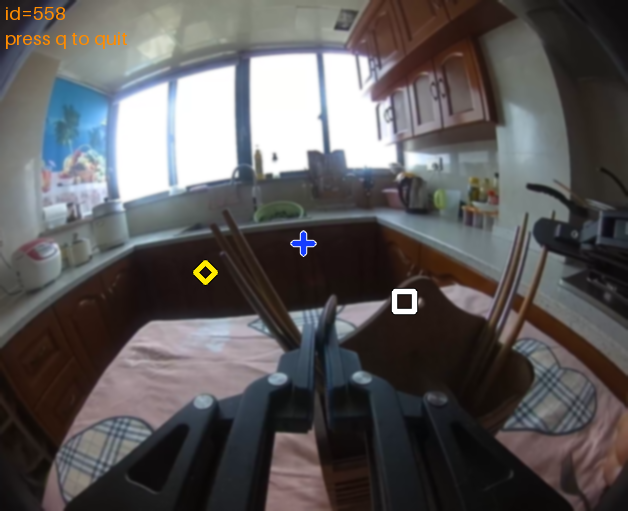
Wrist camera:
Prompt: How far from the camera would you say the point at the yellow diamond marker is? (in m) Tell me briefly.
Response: 1.288 m or so.

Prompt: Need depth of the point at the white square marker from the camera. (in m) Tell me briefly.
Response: Around 0.152 m.

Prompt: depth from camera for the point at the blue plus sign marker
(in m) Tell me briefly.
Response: The camera is 1.315 m from the point at the blue plus sign marker.

